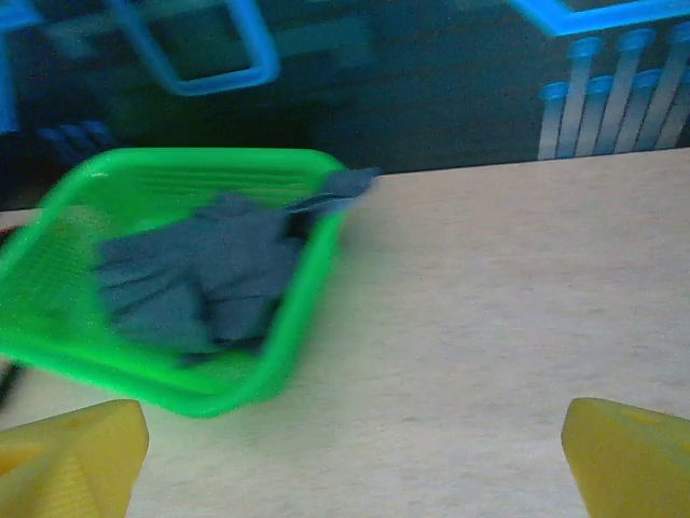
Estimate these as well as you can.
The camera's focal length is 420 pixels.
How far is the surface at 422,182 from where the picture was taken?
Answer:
About 48.4 centimetres.
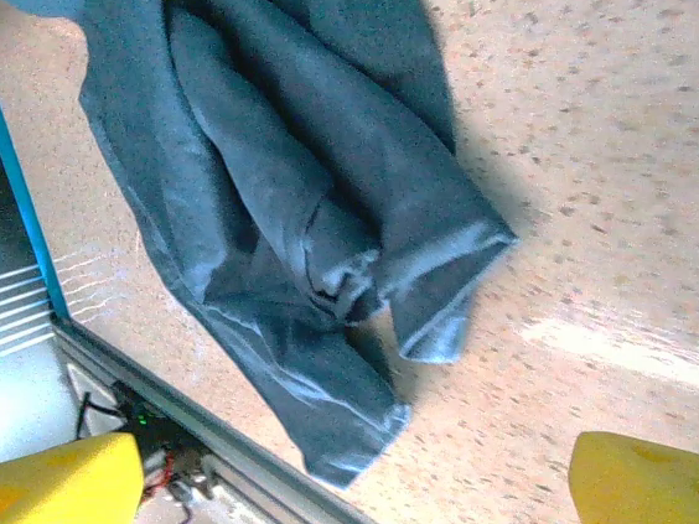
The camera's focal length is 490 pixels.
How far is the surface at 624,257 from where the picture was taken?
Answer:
About 16.4 centimetres.
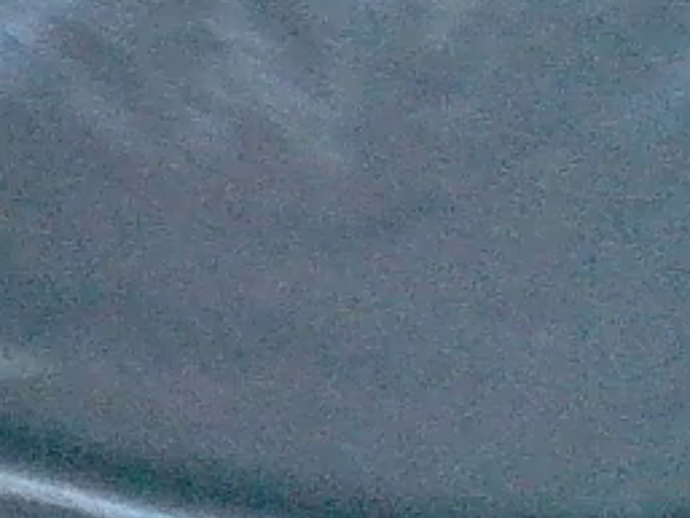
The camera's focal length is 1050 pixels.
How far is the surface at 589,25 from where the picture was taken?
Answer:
About 26.8 centimetres.
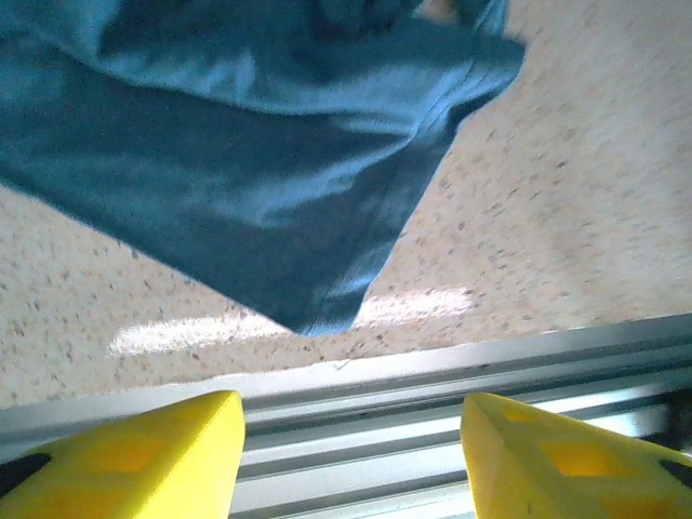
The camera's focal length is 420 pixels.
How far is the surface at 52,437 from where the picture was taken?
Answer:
About 20.6 centimetres.
